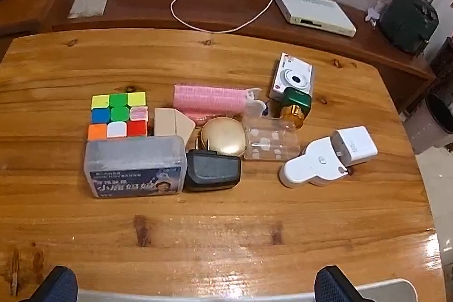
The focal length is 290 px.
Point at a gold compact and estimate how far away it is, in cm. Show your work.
Position in the image: (223, 141)
Edges: (200, 133), (245, 138)
Apparent size = √((245 - 200)² + (138 - 133)²) = 45 px
Physical size ≈ 4.9 cm
Distance from the camera = focal length · physical size / apparent size = 290 · 4.9 / 45 = 31.6 cm
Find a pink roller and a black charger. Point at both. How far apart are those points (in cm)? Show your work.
Pink roller: at (209, 99), depth ≈ 30.1 cm
Black charger: at (212, 171), depth ≈ 28.1 cm
Difference in the image plane ≈ 7.9 cm
Depth difference = 30.1 - 28.1 = 2.0 cm
Straight-line distance = √(difference in the image plane² + depth difference²) = √(7.9² + 2.0²) = 8.1 cm
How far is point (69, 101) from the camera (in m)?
0.321
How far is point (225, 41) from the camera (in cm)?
39.9
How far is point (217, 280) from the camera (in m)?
0.263
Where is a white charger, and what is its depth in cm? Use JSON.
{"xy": [355, 146], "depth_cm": 31.9}
